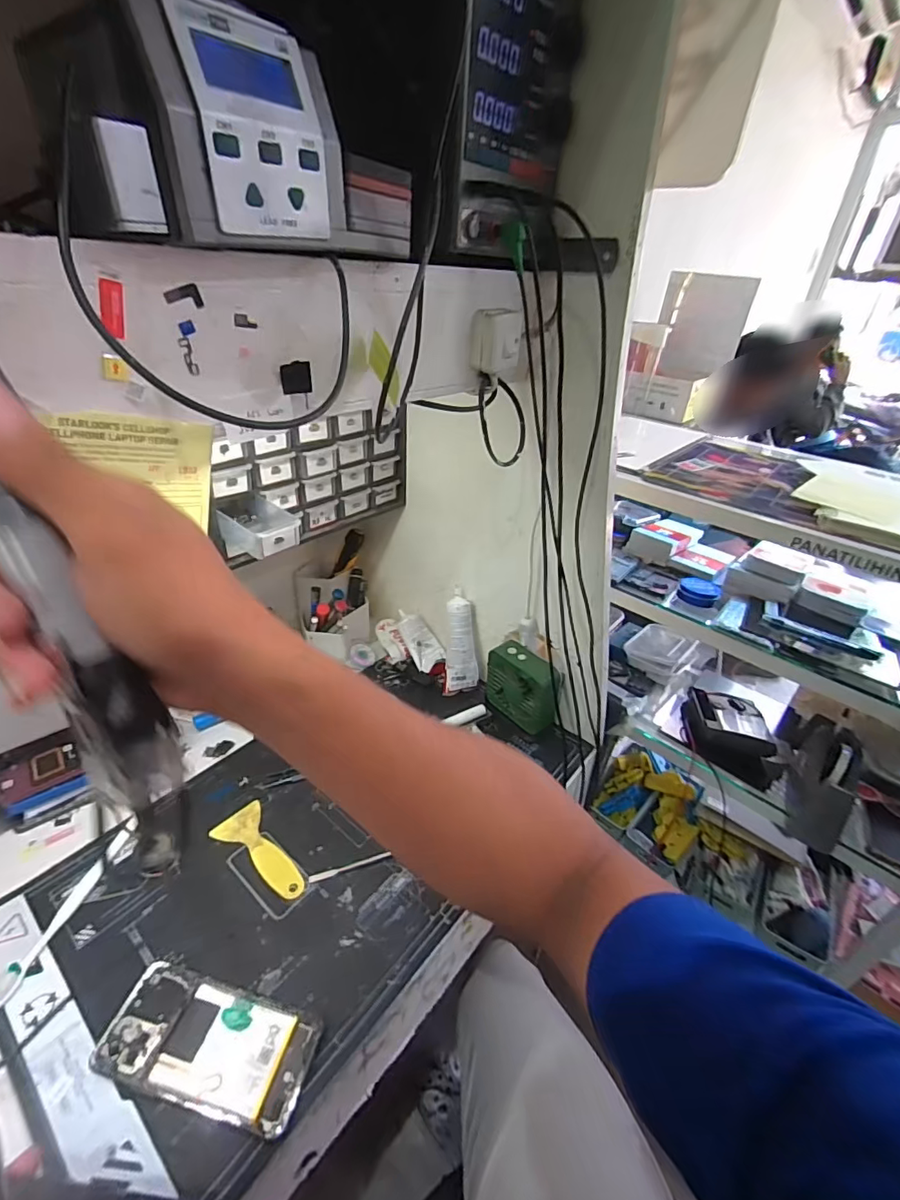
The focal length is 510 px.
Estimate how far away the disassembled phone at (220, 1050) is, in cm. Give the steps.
Edge pixels: (116, 1014), (303, 1086)
Real size parallel to the image plane ≈ 15.8 cm
Size in the image = sqrt((303 - 116)^2 + (1086 - 1014)^2) = 200 px
Distance from the camera = focal length * real size / size in the image = 510 * 15.8 / 200 = 40.3 cm
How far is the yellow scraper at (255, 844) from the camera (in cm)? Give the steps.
Edge pixels: (231, 815), (290, 902)
Real size parallel to the image plane ≈ 11.1 cm
Size in the image = sqrt((290 - 231)^2 + (902 - 815)^2) = 105 px
Distance from the camera = focal length * real size / size in the image = 510 * 11.1 / 105 = 53.9 cm
